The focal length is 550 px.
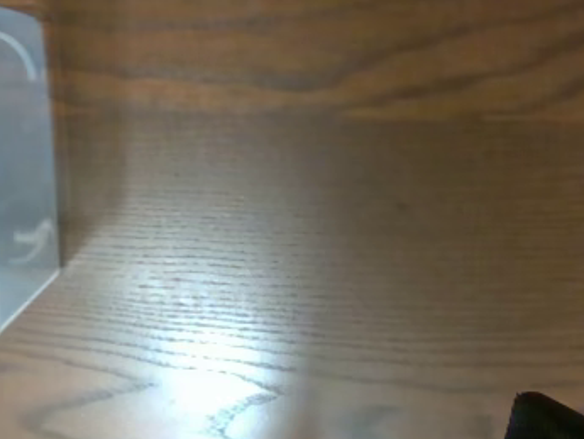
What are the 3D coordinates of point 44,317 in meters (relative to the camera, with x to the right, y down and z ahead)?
(-0.169, 0.067, 0.358)

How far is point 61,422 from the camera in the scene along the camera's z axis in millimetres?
381

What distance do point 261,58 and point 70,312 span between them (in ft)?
0.679

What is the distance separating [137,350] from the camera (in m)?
0.359

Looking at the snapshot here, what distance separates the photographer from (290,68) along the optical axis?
11.93 inches

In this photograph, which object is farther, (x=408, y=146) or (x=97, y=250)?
(x=97, y=250)

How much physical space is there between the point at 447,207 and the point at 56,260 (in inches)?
9.47

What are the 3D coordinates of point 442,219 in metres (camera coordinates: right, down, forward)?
(0.084, 0.000, 0.319)

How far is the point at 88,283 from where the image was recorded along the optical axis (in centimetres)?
34.9

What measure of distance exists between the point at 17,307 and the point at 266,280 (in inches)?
5.66

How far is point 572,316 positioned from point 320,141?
0.176 meters

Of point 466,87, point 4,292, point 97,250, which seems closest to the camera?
point 4,292

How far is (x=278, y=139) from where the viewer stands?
31.4cm

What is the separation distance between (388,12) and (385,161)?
7.7 cm

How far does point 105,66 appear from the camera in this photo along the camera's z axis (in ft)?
1.017

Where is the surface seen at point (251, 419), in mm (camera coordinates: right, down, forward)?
(-28, 135, 366)

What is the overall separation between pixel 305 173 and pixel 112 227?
12.5 centimetres

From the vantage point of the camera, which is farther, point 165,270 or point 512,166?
point 165,270

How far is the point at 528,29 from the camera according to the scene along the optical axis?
0.290m

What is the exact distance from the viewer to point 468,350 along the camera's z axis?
33.9 centimetres

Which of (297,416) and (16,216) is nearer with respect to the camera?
(16,216)

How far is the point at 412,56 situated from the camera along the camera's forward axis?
297 millimetres

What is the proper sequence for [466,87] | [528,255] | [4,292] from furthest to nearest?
[528,255]
[466,87]
[4,292]
